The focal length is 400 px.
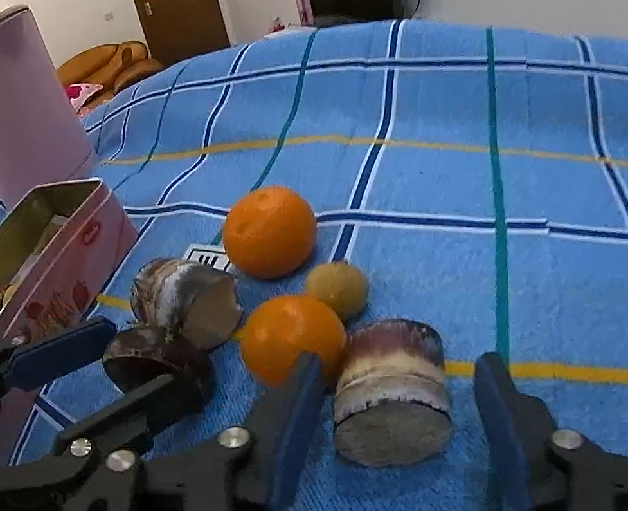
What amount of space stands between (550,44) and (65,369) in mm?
361

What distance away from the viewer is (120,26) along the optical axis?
3334mm

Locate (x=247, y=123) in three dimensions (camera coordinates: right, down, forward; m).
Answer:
(-0.059, -0.110, 0.318)

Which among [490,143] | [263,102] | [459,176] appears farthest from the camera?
[263,102]

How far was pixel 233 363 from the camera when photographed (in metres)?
0.165

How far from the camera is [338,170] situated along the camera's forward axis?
249mm

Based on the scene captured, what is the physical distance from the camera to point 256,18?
122.84 inches

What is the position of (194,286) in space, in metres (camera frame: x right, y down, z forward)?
(-0.049, 0.012, 0.157)

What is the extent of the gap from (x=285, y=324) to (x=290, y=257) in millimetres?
53

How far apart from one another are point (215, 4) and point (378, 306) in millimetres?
4653

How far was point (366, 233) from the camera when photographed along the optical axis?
0.201 metres

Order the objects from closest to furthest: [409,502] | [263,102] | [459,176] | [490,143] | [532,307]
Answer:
1. [409,502]
2. [532,307]
3. [459,176]
4. [490,143]
5. [263,102]

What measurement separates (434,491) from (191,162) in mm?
303

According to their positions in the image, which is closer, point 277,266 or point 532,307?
point 532,307

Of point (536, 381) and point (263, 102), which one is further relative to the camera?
point (263, 102)

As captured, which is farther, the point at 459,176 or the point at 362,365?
the point at 459,176

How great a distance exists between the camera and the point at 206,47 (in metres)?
3.943

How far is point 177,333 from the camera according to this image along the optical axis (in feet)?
0.485

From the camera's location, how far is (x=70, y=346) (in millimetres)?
144

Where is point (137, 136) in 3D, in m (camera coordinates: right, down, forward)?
(-0.200, -0.128, 0.393)

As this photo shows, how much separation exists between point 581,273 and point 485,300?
0.048 metres

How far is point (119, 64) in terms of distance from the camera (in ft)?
10.160

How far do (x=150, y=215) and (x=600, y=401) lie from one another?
29.2 cm
